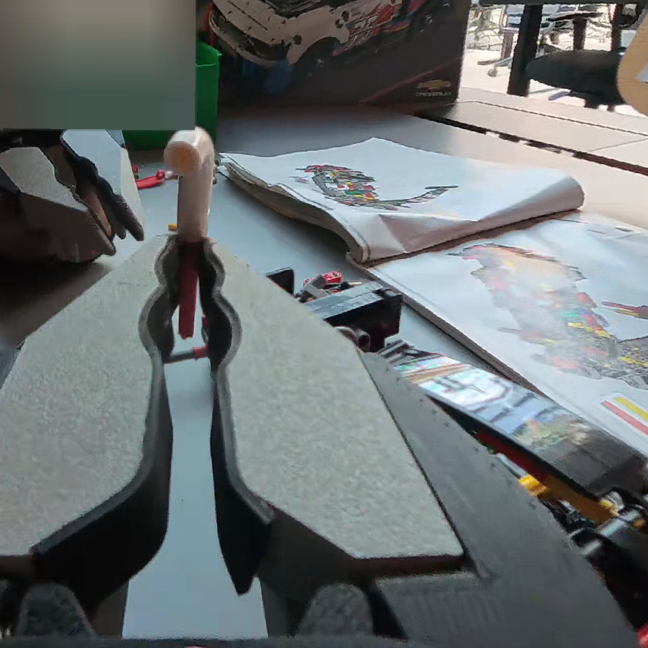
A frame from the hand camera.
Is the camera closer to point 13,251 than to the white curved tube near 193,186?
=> no
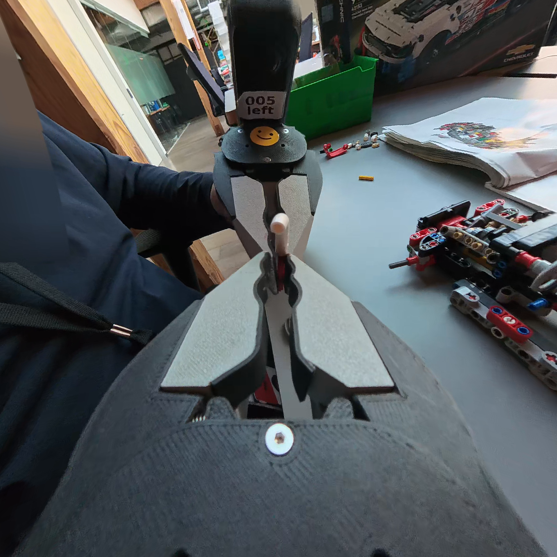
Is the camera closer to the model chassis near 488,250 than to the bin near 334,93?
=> yes
